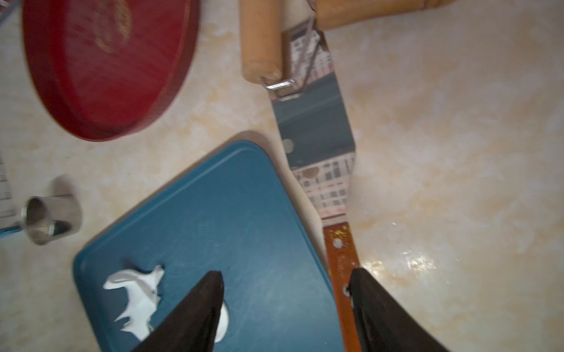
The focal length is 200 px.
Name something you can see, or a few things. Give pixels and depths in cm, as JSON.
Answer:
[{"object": "wooden-handled spatula", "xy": [338, 249], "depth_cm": 15.3}]

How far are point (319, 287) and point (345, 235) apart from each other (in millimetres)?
87

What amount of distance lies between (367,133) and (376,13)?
93 mm

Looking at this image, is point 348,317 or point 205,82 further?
point 205,82

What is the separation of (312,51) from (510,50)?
0.160m

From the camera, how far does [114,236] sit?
29.5 cm

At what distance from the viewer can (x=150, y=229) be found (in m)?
0.272

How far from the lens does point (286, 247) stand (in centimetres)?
21.6

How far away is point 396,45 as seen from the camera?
0.179 m

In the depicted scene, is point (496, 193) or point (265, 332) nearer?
point (496, 193)

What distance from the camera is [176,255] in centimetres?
26.2

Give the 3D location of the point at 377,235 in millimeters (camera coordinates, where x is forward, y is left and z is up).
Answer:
(195, -93, -57)

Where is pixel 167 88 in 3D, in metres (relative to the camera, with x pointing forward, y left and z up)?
(0.226, 0.134, 0.090)

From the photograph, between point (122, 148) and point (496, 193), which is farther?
point (122, 148)

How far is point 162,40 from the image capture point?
0.250 meters

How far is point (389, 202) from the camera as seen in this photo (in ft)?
0.623

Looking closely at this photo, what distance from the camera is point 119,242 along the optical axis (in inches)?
11.49

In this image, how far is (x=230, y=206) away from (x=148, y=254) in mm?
152
